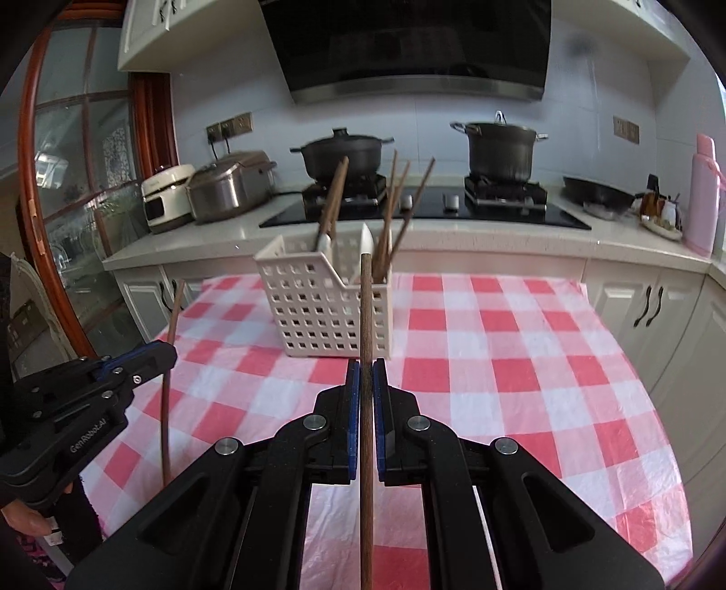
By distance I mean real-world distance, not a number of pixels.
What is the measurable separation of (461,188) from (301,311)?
80.4 centimetres

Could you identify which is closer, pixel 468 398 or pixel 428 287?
pixel 468 398

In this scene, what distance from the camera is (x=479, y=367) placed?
1.051ft

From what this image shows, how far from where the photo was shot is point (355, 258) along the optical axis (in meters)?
0.365

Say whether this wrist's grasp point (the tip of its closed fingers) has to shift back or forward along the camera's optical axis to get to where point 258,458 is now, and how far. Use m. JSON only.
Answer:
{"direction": "back", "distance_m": 0.062}

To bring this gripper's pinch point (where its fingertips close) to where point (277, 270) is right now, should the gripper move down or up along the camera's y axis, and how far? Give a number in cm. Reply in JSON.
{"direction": "up", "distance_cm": 6.9}

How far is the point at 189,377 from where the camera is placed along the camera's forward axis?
0.341 meters

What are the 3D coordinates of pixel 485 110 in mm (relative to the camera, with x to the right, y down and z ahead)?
(448, -704, 798)

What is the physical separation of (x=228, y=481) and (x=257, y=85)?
131.7 centimetres

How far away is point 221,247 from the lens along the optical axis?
59.3cm

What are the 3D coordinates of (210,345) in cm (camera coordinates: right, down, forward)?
(-25.2, 7.3, 40.6)

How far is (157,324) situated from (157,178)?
55.7cm

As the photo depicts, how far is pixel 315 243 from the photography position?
1.124ft

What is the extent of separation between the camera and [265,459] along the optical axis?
67 millimetres

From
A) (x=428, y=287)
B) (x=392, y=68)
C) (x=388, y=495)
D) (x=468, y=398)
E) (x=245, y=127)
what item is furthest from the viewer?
(x=245, y=127)

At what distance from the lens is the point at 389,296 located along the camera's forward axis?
306mm

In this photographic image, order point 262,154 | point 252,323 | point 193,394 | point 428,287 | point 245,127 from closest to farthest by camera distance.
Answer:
point 193,394 < point 252,323 < point 428,287 < point 262,154 < point 245,127

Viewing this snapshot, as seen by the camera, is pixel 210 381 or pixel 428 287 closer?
pixel 210 381

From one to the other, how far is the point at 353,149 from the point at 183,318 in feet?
1.877

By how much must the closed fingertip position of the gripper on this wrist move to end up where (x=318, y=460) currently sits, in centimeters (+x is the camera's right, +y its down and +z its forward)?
(-1.4, 0.7, -6.3)

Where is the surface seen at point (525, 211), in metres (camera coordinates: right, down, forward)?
(0.407, -0.226, 0.603)

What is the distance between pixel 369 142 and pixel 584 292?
63.8 cm

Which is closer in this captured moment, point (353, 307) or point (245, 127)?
point (353, 307)

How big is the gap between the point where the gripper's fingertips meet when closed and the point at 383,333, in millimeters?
199

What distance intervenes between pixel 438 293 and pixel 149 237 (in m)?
1.121

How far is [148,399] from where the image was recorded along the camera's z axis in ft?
0.981

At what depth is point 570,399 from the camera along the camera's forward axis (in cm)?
24.7
